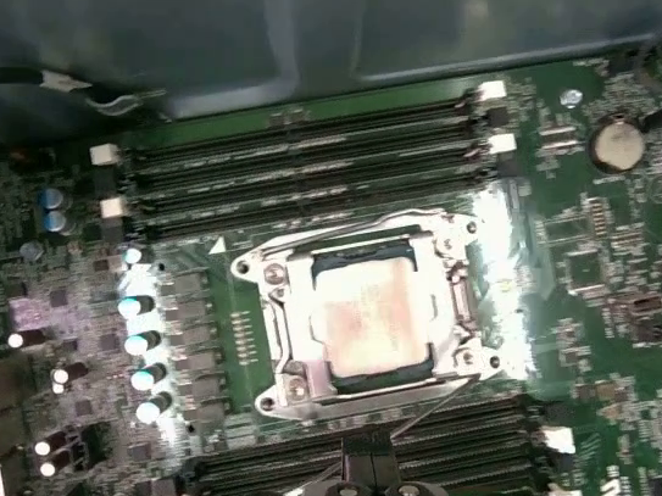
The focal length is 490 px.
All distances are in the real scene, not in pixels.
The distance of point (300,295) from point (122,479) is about 10 cm.
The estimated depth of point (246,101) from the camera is 20 cm.
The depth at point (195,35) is 14 cm.
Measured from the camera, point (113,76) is 16 cm away.
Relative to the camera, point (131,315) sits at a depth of 19 cm.
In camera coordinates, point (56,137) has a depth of 19 cm.
